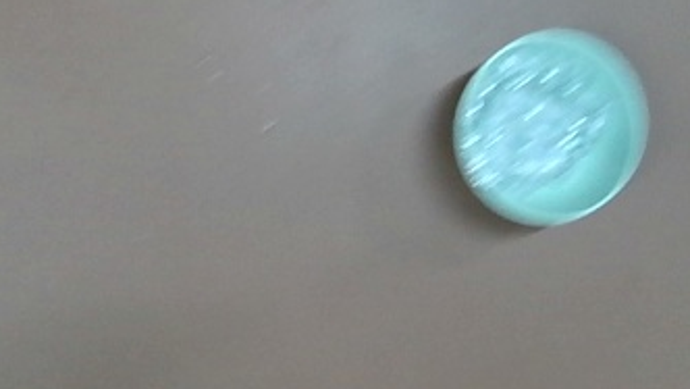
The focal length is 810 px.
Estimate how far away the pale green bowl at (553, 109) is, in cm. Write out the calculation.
Real size ≈ 14.4 cm
Edge pixels: (480, 199), (622, 57)
Size in pixels = sqrt((622 - 480)^2 + (199 - 57)^2) = 201 px
Distance = focal length * real size / size in pixels = 810 * 14.4 / 201 = 58.0 cm
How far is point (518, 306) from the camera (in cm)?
62.7
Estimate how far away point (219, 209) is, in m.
0.606
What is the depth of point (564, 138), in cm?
59.9
